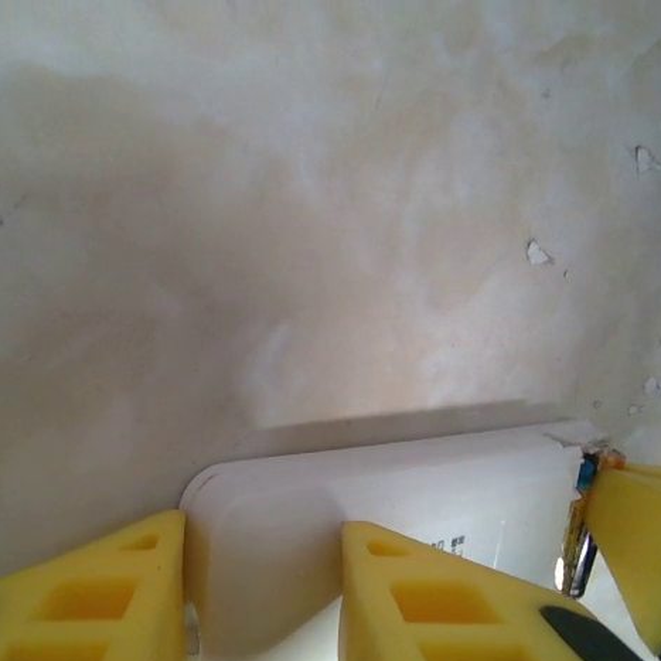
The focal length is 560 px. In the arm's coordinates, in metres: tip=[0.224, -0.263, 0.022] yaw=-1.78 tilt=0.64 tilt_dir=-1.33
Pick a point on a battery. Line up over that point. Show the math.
Battery: pixel (581, 528)
Where the gripper would land: (264, 547)
Gap right in the image ≈ 0.092 m
Gap up in the image ≈ -0.021 m (as if seen from straight overhead; perspective puts the point's pixel above the landing spot)
Image right, in the arm's axes = (cos(yaw), sin(yaw)) = (cos(-1.78), sin(-1.78)) = (-0.208, -0.978)
Image up, in the arm's axes = (-sin(yaw), cos(yaw)) = (0.978, -0.208)
Move = gap right * image right + gap up * image up = 0.092 * (-0.208, -0.978) + (-0.021) * (0.978, -0.208) = (-0.040, -0.086) m
Goal = tip + move = (0.224, -0.263) + (-0.040, -0.086) = (0.184, -0.349) m
Length of the move = sqrt((-0.040)^2 + (-0.086)^2) = 0.095 m
Already lined up (within 0.02 m)? 0.095 >= 0.02, so no
